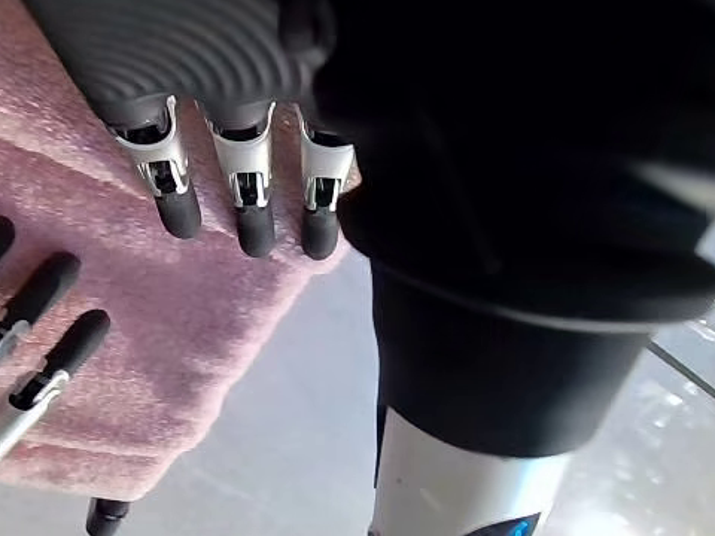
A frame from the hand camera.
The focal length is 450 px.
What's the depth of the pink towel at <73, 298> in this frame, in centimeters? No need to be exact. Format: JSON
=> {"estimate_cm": 18}
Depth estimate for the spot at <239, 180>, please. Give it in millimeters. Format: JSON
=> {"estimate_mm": 165}
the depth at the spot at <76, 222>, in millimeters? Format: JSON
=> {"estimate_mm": 180}
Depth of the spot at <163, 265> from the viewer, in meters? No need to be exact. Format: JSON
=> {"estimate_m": 0.19}
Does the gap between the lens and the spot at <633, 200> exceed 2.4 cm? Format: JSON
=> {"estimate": true}
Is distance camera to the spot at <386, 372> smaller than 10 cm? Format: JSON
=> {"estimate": true}
